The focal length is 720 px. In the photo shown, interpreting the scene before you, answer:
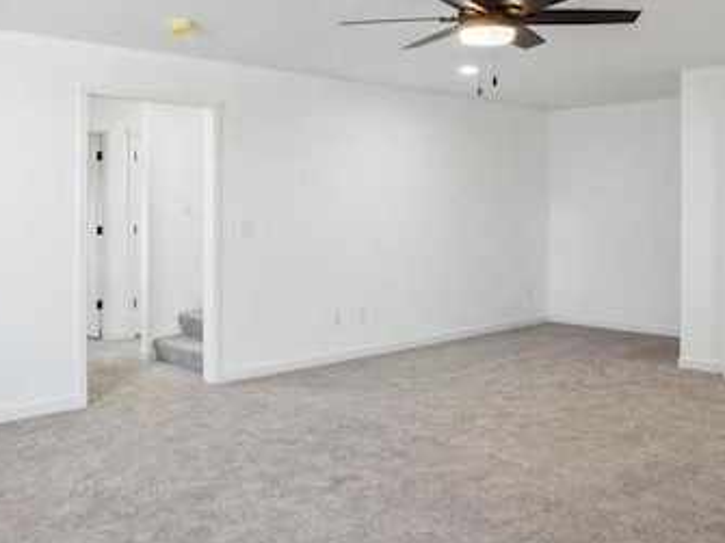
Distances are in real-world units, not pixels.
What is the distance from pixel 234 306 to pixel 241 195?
87cm

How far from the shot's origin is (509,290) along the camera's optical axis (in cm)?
814

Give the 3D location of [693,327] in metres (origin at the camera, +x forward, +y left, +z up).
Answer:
(6.24, -2.73, -0.45)

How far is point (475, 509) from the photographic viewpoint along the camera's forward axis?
3322 mm

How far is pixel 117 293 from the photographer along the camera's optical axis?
723 centimetres

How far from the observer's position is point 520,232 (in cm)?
825

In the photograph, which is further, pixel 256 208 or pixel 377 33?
pixel 256 208

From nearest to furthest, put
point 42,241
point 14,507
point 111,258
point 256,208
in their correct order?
1. point 14,507
2. point 42,241
3. point 256,208
4. point 111,258

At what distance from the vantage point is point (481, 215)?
7.73 m

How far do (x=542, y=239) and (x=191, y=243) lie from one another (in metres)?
4.13

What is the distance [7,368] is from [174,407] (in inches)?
42.9

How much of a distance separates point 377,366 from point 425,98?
8.74 feet

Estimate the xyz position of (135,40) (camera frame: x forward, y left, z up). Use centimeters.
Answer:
(460, 152, 155)

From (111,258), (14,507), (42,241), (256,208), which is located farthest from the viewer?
(111,258)

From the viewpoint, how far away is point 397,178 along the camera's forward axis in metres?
6.80

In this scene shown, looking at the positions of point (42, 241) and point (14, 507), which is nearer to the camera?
point (14, 507)

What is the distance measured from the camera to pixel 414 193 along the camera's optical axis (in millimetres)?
6989

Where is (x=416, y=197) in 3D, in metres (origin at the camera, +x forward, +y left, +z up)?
(7.01, -0.51, 0.73)

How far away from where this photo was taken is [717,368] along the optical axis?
6.13 m

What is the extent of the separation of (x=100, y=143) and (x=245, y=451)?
4321 mm

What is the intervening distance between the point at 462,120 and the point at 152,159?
315cm

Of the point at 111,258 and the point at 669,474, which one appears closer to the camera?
the point at 669,474

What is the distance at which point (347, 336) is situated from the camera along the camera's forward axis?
6.45 meters
